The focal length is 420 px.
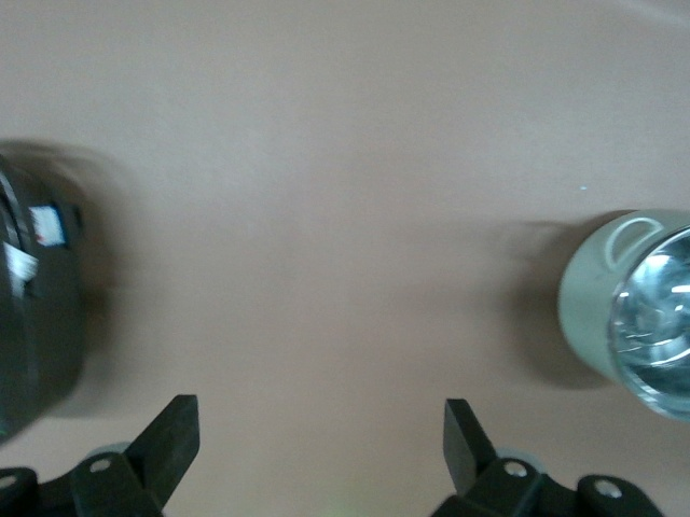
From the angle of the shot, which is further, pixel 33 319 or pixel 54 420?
pixel 54 420

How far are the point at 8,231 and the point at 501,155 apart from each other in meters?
0.605

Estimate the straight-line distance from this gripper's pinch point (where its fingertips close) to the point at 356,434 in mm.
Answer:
529

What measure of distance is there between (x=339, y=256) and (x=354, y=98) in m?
0.218

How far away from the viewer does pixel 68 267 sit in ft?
1.756

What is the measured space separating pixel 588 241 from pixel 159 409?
26.70 inches

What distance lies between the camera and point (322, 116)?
22.36 inches

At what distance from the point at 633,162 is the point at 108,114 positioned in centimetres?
73.0

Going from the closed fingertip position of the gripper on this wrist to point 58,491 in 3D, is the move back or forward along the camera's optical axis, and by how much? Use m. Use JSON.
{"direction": "back", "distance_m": 0.061}

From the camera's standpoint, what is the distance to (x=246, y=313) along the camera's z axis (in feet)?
2.025

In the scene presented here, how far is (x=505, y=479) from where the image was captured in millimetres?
101

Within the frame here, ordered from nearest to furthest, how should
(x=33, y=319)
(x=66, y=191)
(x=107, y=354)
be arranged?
(x=33, y=319)
(x=66, y=191)
(x=107, y=354)

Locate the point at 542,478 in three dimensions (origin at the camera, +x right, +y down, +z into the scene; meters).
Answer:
(0.048, 0.054, 0.103)

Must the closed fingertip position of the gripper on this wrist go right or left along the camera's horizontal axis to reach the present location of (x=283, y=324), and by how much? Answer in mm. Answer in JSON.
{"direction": "left", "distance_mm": 87}

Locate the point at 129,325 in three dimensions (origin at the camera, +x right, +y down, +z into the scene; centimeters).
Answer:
(-32.7, 9.4, 62.1)

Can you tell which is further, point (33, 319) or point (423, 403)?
point (423, 403)

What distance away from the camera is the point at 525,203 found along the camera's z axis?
0.588m

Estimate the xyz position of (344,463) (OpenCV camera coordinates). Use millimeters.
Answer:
(-6, 318, 660)

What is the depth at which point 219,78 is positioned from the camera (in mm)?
559

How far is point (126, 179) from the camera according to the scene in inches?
22.95

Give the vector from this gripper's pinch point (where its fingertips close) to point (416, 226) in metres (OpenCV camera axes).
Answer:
(0.107, -0.114, 0.430)

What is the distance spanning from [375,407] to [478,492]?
0.572 metres

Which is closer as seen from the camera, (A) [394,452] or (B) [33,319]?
(B) [33,319]

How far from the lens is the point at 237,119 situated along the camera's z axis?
569 millimetres

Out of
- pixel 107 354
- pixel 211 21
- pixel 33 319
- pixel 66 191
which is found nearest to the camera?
pixel 33 319

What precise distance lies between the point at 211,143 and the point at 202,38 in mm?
136

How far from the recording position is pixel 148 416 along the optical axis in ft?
2.123
